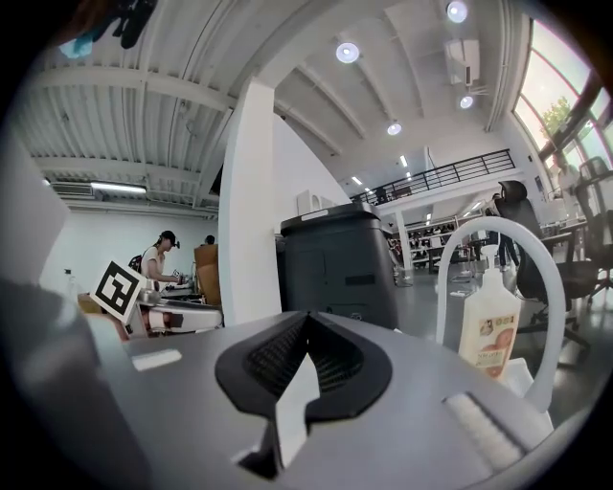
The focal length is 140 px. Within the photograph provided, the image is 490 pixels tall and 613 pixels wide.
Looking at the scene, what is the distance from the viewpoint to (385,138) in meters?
4.590

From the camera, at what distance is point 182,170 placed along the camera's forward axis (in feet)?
6.406

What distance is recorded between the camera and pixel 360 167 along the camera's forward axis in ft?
17.984

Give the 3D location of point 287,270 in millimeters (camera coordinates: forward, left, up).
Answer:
(769, 119, -167)

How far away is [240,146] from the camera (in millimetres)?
654

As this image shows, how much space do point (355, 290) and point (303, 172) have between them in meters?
2.399

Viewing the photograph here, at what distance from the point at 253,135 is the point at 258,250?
685 mm

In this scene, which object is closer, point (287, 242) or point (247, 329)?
point (247, 329)

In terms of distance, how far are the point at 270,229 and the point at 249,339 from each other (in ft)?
2.283

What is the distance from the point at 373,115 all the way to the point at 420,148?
219.1 centimetres

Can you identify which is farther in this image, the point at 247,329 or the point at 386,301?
the point at 386,301

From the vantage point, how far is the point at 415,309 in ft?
5.779

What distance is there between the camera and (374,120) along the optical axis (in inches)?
169.14

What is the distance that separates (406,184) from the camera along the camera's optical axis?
481.8 cm

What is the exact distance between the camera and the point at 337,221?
632mm

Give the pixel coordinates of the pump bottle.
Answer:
(488, 329)

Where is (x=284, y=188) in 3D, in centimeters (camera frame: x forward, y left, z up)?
(205.1, 36.5, 76.6)
